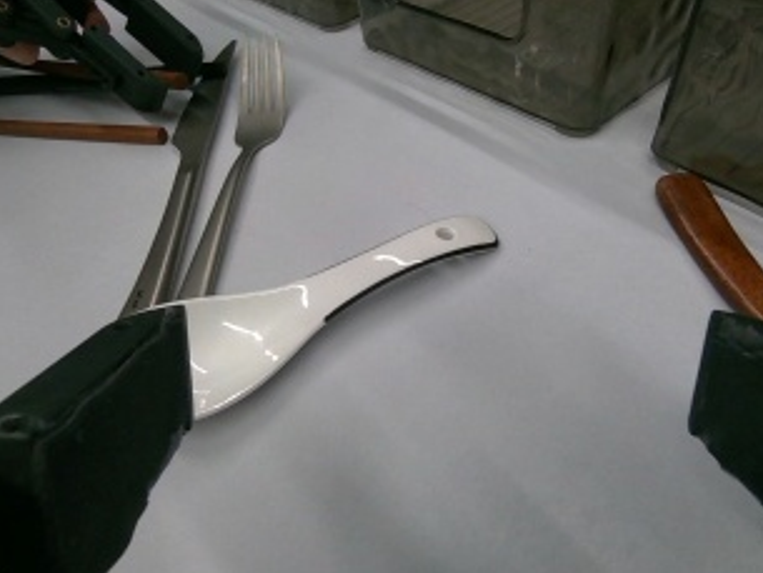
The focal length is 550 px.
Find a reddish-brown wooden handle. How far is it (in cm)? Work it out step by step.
Pixel: (731, 253)
Opposite edges: (710, 282), (749, 253)
Span in pixels = sqrt((749 - 710)^2 + (282 - 253)^2) = 49 px
Actual span: about 1.5 cm
Distance from the camera = focal length * actual span / span in pixels = 550 * 1.5 / 49 = 16.8 cm
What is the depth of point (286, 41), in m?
0.321
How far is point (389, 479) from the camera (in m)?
0.141
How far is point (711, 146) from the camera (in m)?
0.185
